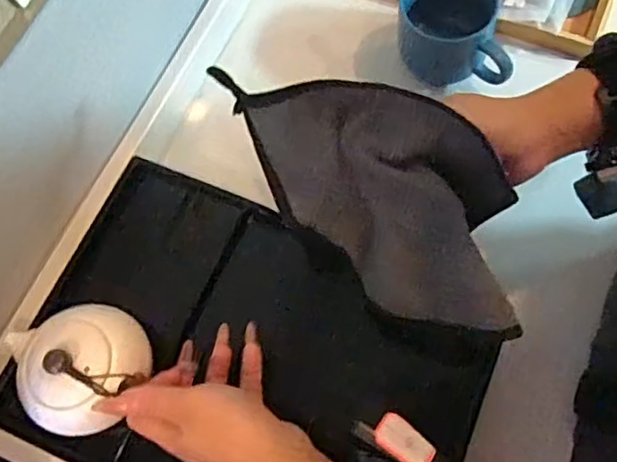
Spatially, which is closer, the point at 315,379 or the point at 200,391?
the point at 200,391

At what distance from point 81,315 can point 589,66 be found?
376 millimetres

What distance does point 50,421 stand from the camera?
430 millimetres

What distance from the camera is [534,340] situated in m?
0.466

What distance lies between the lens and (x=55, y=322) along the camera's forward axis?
0.438 m

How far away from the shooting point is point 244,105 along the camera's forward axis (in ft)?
1.284

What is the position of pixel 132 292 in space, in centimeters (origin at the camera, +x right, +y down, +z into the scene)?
(-13.9, 4.8, 51.9)

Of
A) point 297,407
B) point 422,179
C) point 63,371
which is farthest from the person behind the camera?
point 297,407

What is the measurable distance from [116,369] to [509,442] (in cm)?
27.9

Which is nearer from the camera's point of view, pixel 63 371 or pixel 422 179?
pixel 422 179

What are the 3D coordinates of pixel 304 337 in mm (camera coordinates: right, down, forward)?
(-2, 81, 485)

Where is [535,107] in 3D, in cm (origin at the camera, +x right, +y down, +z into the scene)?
(14.2, -7.7, 36.8)

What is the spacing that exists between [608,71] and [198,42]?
37.8 centimetres

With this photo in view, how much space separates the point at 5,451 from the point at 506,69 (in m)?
0.466

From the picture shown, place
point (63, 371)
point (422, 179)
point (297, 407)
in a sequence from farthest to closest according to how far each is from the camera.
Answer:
1. point (297, 407)
2. point (63, 371)
3. point (422, 179)

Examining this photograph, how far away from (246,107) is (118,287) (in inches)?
8.19

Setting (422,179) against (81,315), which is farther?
(81,315)

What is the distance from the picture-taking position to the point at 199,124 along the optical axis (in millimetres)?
568

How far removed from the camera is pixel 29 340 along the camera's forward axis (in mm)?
442

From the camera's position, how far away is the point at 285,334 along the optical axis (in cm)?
48.7

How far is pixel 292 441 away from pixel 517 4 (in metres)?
0.411

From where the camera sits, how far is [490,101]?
1.234ft

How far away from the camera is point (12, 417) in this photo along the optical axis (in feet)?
1.532
